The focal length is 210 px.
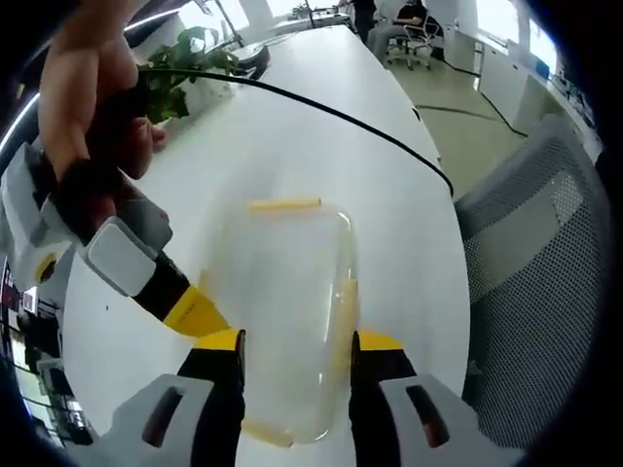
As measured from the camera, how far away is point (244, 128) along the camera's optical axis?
0.359 m

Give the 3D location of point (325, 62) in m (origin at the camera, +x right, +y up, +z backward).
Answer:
(0.060, 0.514, -0.451)

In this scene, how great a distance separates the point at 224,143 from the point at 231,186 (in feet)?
0.434

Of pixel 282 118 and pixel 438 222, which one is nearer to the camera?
pixel 438 222

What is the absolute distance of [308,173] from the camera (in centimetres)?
26.5

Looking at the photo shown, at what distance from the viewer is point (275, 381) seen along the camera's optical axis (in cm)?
16.7

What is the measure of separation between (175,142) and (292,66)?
0.422m

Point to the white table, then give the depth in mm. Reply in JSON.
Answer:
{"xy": [321, 126], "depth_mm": 304}

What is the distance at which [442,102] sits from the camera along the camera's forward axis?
139.7 cm

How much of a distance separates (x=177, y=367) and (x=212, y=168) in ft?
1.061

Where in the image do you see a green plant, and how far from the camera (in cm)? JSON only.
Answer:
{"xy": [167, 101], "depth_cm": 37.2}

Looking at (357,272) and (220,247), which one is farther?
(220,247)

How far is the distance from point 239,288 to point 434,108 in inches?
83.93

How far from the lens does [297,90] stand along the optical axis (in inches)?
15.24

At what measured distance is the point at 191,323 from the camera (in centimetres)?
8.8

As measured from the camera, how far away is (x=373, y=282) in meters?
0.189

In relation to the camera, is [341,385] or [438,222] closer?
[341,385]

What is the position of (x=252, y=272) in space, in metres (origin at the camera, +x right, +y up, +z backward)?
(-0.059, -0.042, -0.224)

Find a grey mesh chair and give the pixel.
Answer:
(540, 282)

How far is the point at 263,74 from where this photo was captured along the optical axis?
50.8 cm
